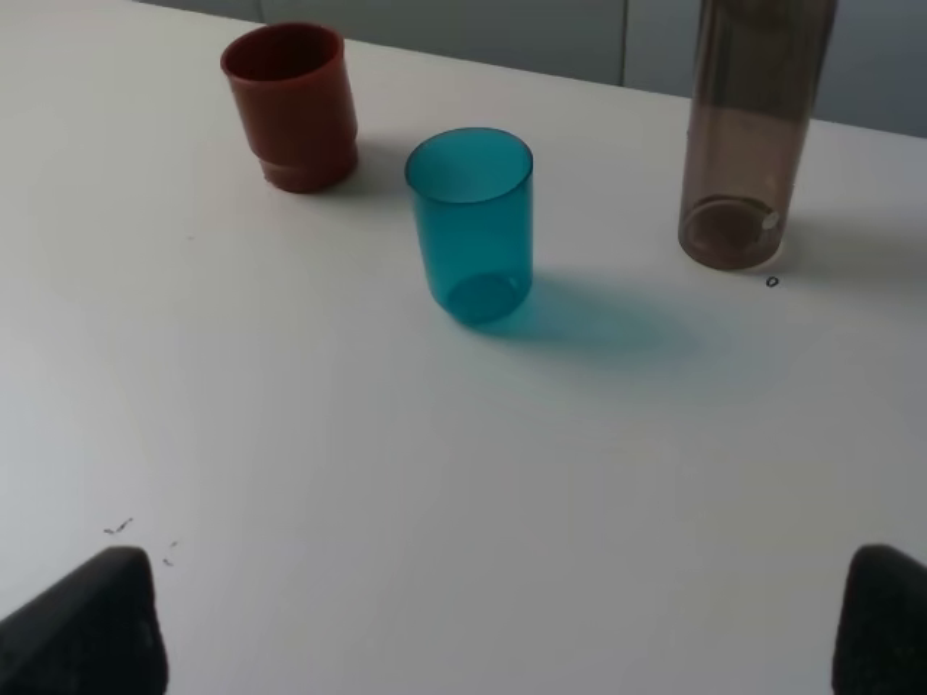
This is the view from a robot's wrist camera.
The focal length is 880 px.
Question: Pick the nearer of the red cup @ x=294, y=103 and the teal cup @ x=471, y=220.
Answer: teal cup

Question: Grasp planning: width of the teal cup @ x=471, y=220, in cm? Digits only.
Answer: 5.3

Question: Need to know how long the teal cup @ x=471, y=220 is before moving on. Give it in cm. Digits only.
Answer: 9.5

